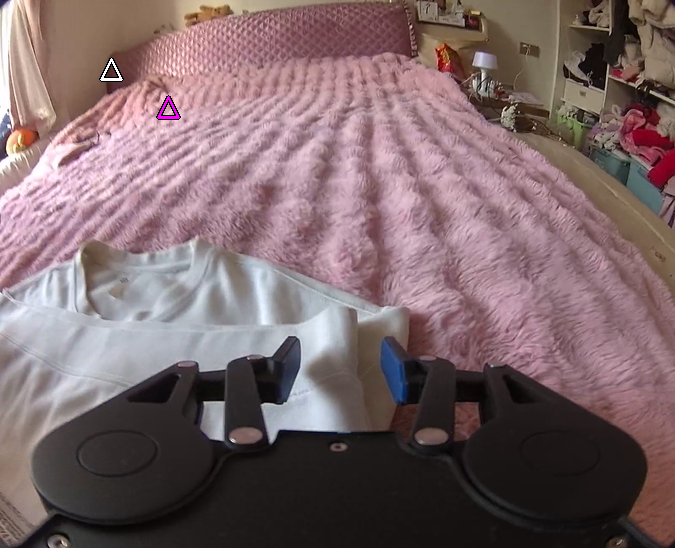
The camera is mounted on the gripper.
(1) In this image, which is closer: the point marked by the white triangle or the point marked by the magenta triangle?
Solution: the point marked by the magenta triangle
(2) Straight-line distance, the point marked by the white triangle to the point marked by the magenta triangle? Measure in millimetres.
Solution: 988 mm
